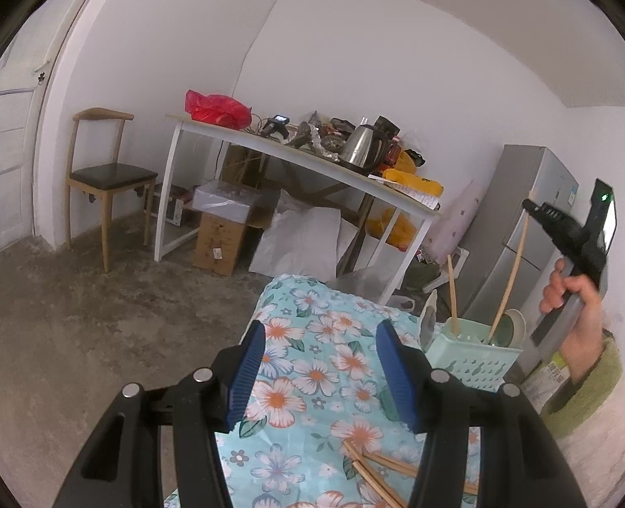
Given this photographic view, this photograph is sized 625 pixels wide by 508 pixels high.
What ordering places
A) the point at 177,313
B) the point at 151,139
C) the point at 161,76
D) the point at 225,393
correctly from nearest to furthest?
the point at 225,393 → the point at 177,313 → the point at 161,76 → the point at 151,139

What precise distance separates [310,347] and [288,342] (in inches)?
1.27

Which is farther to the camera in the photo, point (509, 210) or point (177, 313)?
point (509, 210)

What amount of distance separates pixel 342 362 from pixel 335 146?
1048mm

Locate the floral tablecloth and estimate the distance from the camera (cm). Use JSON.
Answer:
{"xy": [301, 384], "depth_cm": 27.4}

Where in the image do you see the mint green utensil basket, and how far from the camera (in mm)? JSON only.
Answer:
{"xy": [475, 361], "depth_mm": 251}

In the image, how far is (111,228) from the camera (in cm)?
117.8

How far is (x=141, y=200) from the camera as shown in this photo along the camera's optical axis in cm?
145.9

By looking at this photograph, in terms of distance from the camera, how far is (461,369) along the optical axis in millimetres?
253

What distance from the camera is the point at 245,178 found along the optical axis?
165.1cm

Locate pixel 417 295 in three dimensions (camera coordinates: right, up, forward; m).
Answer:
(0.862, -0.337, 1.944)

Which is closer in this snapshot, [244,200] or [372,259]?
[244,200]

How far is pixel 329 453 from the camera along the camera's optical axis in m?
0.20

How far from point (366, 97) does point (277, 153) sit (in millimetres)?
1433

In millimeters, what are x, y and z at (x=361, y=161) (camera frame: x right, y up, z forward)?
(196, 378, 982)

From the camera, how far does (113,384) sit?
513 mm

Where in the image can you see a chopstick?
(514, 268)

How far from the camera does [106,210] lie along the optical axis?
2.531 ft

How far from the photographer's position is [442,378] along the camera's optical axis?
0.07m

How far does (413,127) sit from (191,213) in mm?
1856
